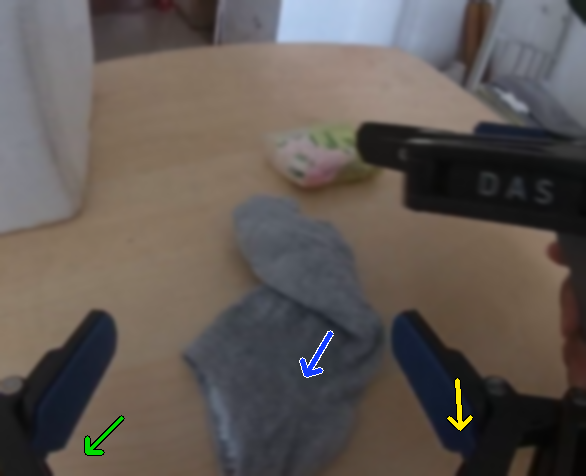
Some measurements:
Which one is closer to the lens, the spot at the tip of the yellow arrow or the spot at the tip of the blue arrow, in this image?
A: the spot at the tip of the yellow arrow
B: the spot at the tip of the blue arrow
A: the spot at the tip of the yellow arrow
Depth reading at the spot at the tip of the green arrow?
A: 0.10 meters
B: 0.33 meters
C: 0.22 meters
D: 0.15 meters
A: 0.10 meters
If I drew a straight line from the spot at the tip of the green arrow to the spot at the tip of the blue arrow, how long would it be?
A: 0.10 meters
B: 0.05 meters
A: 0.10 meters
